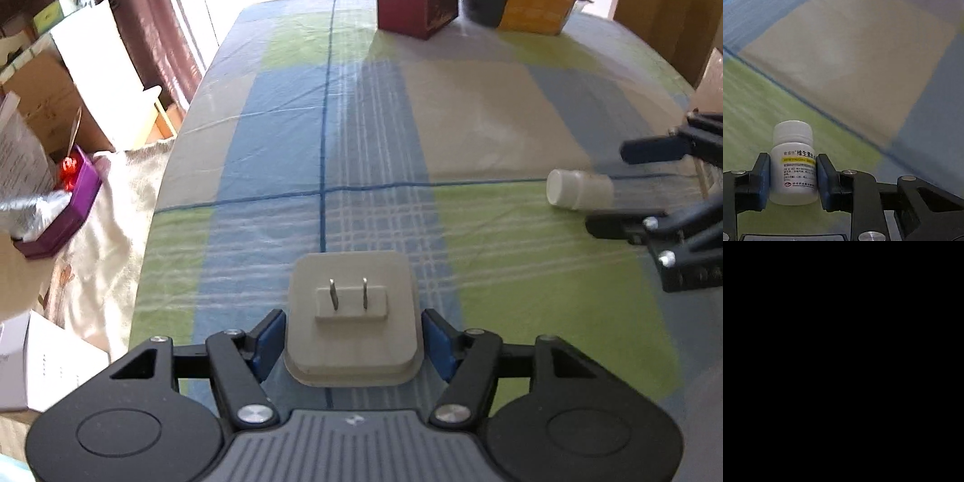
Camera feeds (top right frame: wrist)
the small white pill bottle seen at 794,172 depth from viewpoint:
0.12 meters.
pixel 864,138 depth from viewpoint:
0.17 meters.
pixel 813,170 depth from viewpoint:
0.12 meters.
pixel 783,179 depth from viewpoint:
0.11 meters.
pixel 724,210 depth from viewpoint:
0.07 meters.
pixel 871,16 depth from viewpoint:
0.23 meters.
